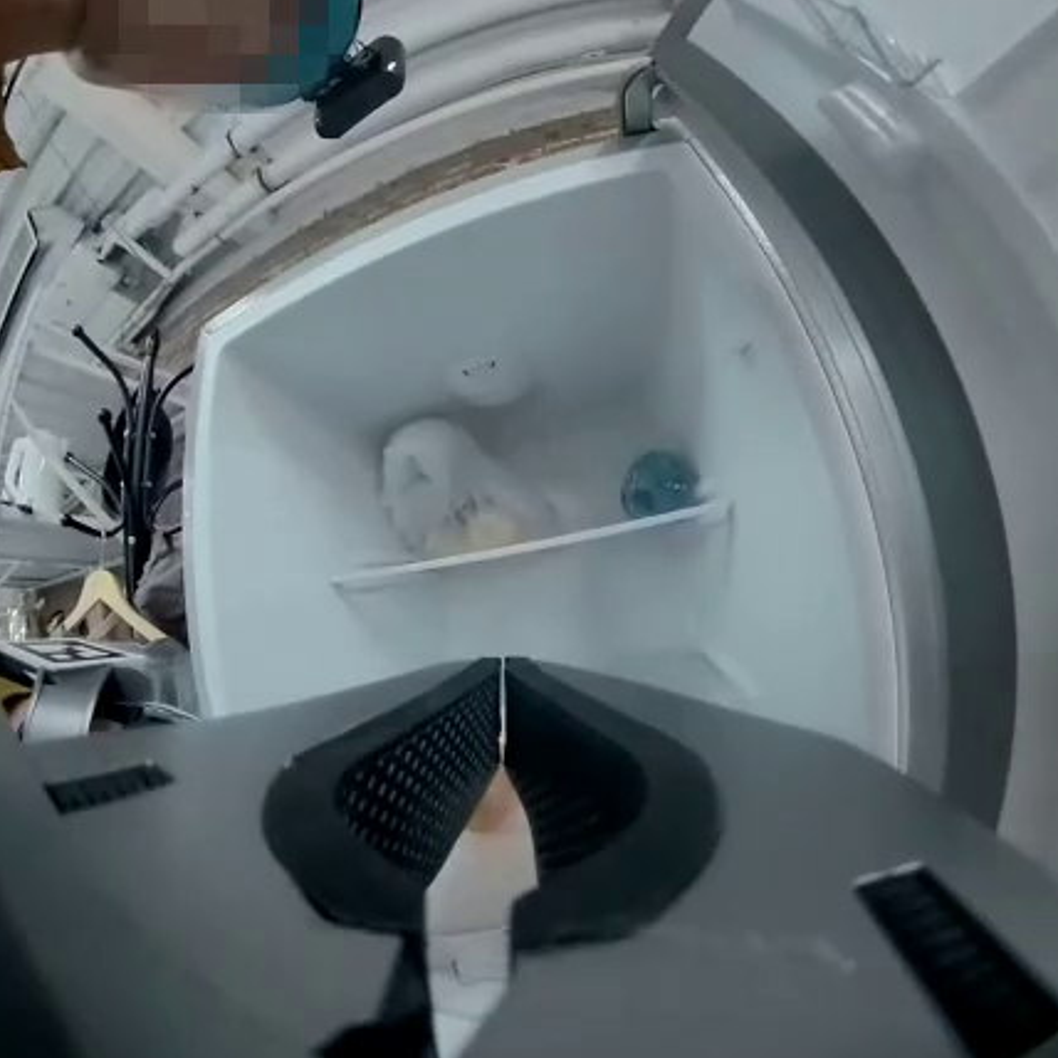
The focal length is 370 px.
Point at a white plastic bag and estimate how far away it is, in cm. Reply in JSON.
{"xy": [448, 500], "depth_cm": 50.6}
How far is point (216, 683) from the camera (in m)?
0.230
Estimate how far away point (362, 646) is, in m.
0.407
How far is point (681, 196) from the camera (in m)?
0.206
